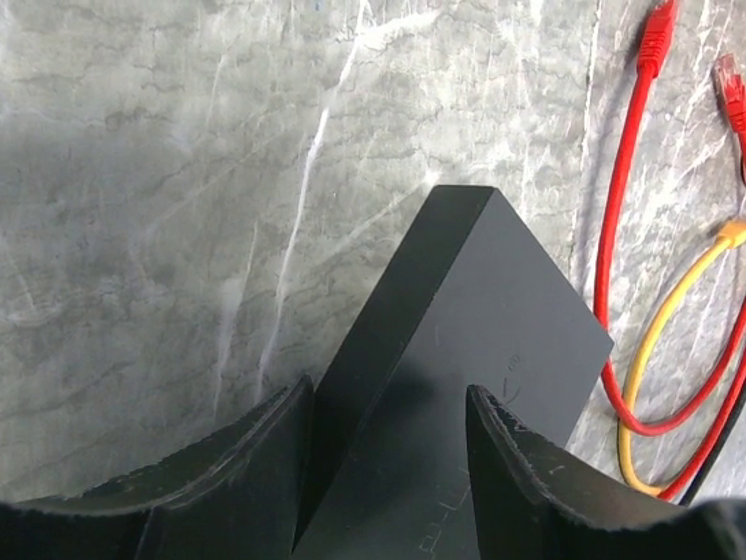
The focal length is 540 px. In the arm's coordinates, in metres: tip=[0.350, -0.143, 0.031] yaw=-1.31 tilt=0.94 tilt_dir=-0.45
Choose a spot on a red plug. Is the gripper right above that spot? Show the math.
Red plug: at (663, 19)
Where the gripper would land: (388, 395)
Offset right in the image ≈ 0.146 m
Offset up in the image ≈ 0.128 m
Image right, in the arm's axes = (cos(yaw), sin(yaw)) = (cos(-1.31), sin(-1.31)) = (0.258, -0.966)
Image up, in the arm's axes = (-sin(yaw), cos(yaw)) = (0.966, 0.258)
Move = offset right × image right + offset up × image up = 0.146 × (0.258, -0.966) + 0.128 × (0.966, 0.258) = (0.161, -0.108) m
Target = tip + move = (0.350, -0.143) + (0.161, -0.108) = (0.511, -0.251) m
Length of the move = √(0.161² + (-0.108)²) = 0.194 m
Lined up (within 0.02 m)? 0.194 ≥ 0.02, so no
